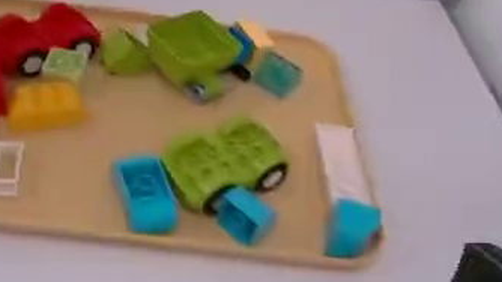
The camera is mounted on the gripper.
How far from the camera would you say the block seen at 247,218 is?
about 0.404m
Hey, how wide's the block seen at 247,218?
about 0.038m
